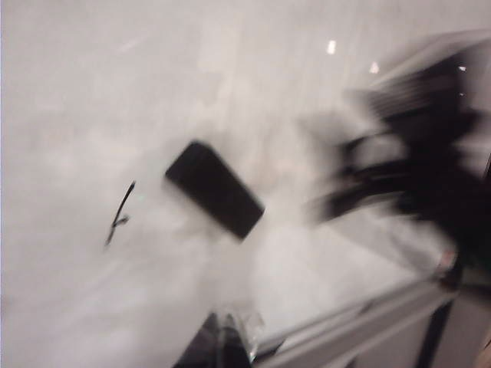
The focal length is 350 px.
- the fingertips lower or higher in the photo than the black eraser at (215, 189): Lower.
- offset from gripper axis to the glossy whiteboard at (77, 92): Left: 13.2 cm and up: 0.9 cm.
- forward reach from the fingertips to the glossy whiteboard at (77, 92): 21.3 cm.
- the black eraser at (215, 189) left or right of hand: Left.
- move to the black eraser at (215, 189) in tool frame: Left: 3.4 cm, down: 11.2 cm and forward: 26.9 cm.
